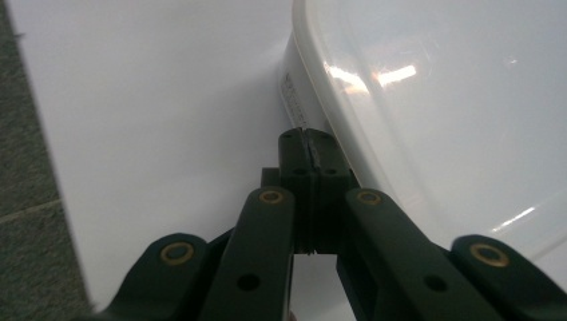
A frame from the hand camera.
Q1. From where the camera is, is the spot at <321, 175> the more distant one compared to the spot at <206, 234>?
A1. No.

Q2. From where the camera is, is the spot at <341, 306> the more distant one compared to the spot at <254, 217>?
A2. Yes.

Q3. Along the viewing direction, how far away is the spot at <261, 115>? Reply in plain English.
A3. Judging by eye, the spot at <261, 115> is 14.0 cm from the camera.

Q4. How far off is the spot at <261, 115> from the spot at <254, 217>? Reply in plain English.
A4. The 3D distance between the spot at <254, 217> and the spot at <261, 115> comes to 7.8 cm.

